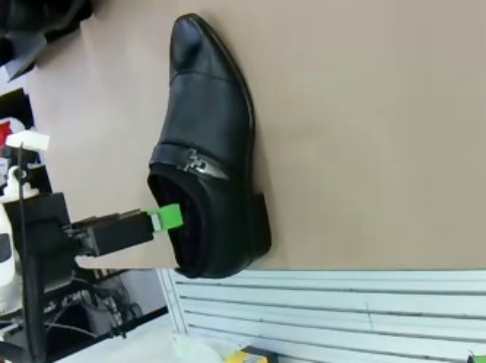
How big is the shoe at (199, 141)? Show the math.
Real size ≈ 27.0 cm
Edges: (183, 17), (218, 277)
Size in the image = √((218 - 183)² + (277 - 17)²) = 262 px
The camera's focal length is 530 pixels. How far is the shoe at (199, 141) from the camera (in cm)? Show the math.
Distance from the camera = focal length × real size / size in the image = 530 × 27.0 / 262 = 54.6 cm
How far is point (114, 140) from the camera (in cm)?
73.4
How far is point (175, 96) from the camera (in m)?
0.515
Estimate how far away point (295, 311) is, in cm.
79.3
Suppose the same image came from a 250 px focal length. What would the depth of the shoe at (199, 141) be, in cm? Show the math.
Distance from the camera = focal length × real size / size in the image = 250 × 27.0 / 262 = 25.8 cm
